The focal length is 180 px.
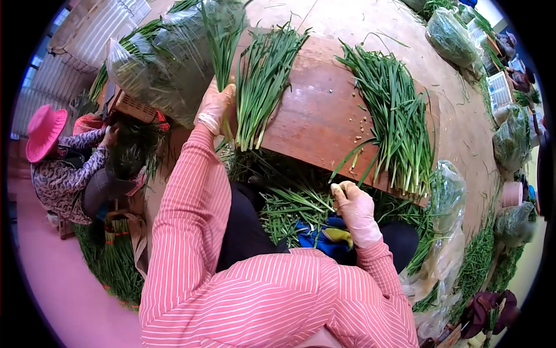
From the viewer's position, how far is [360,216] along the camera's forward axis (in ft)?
1.007

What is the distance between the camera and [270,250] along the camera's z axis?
16.16 inches

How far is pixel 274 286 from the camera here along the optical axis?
199 millimetres

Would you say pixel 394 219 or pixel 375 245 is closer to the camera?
pixel 375 245

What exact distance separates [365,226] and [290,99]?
367 mm

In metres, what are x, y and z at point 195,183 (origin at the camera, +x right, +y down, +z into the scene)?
(-0.146, 0.012, 0.281)

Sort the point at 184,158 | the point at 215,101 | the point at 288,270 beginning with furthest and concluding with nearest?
1. the point at 215,101
2. the point at 184,158
3. the point at 288,270

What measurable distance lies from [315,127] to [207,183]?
0.301 meters

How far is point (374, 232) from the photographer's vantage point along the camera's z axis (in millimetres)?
295

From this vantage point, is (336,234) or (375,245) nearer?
(375,245)

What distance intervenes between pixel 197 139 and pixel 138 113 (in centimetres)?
73.5

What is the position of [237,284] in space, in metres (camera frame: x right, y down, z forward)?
(-0.054, 0.137, 0.192)

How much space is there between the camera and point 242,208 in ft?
1.245

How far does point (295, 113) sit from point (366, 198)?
28.0 centimetres

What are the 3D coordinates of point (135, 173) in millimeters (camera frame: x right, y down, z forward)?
(-886, -16, 821)

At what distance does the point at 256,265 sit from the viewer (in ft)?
0.765

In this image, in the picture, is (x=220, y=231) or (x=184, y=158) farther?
(x=220, y=231)

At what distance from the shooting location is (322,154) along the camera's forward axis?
44.5 centimetres

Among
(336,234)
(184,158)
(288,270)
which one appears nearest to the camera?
(288,270)

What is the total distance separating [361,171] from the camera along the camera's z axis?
0.436 m

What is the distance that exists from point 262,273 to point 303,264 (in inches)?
2.99

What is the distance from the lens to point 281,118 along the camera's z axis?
45.8cm

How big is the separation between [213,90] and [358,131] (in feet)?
1.228
